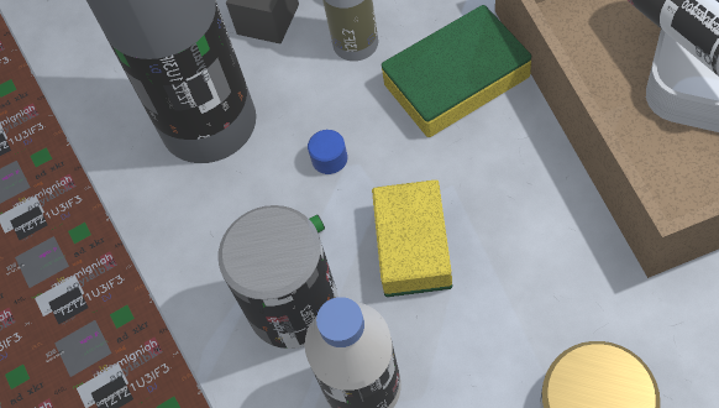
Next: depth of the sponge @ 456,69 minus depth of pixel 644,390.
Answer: Around 0.153 meters
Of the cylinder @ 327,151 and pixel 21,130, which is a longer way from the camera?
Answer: Pixel 21,130
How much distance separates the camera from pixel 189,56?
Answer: Around 0.748 meters
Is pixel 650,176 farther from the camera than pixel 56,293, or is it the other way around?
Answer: Pixel 56,293
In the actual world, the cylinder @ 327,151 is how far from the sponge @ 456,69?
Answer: Around 0.135 meters
